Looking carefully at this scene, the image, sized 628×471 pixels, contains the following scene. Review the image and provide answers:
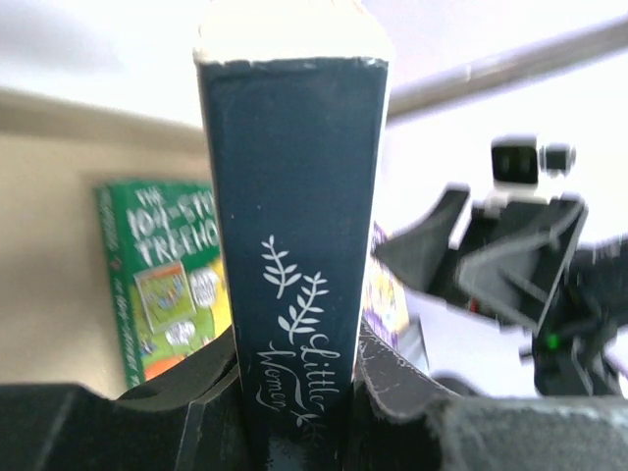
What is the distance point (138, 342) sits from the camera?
266 millimetres

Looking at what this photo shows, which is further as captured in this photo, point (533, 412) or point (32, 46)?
point (32, 46)

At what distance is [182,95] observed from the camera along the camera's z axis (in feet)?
0.89

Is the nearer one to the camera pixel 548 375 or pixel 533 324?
pixel 533 324

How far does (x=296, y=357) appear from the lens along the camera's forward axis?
0.08 meters

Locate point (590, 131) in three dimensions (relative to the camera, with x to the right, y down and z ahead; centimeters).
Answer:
(40.5, -15.2, 60.0)

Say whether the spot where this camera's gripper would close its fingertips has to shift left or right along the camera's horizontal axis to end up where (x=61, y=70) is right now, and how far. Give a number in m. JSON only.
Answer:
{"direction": "left", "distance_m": 0.118}

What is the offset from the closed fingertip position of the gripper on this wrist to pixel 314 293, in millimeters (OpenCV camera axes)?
(3, -17, -79)

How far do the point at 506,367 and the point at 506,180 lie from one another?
1.539 ft

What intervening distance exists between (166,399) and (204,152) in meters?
0.33

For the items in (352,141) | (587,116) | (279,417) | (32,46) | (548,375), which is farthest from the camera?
(587,116)

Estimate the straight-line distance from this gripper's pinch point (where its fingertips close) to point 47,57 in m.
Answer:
0.17

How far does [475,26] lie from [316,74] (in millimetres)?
736

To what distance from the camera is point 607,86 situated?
584 mm

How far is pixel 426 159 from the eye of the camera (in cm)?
72.4

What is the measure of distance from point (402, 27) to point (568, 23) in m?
0.25

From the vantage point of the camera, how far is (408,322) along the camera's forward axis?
2.427 feet

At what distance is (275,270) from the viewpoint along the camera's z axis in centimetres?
6.6

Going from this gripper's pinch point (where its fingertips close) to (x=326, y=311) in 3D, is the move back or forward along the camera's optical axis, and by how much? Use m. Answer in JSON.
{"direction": "back", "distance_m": 0.077}

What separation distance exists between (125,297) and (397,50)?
2.107 feet

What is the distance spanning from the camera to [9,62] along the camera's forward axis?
0.608 ft

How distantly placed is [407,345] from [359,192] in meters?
0.70

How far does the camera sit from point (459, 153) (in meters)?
0.69

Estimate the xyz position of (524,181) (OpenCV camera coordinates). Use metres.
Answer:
(0.177, -0.046, 0.347)

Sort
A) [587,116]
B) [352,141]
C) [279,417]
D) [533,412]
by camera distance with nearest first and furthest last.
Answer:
[533,412] < [352,141] < [279,417] < [587,116]

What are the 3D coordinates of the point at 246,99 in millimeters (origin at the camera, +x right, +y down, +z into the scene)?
(-8, -16, 51)

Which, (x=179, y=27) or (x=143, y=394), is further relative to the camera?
(x=179, y=27)
